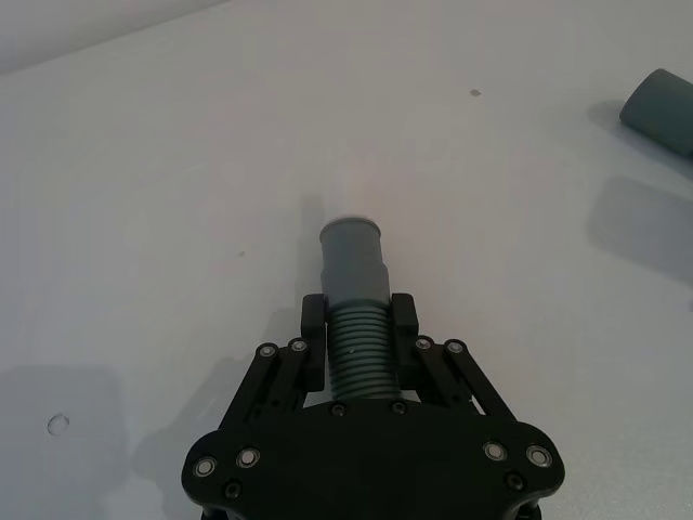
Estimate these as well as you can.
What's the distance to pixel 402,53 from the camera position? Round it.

Maybe 23 centimetres.

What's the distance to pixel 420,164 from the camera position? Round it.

Maybe 19 centimetres.

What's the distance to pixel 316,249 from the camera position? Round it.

Maybe 18 centimetres.

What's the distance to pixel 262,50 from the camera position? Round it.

Maybe 24 centimetres.

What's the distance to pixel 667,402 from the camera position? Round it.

Maybe 15 centimetres.

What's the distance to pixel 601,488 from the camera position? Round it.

Maybe 13 centimetres.

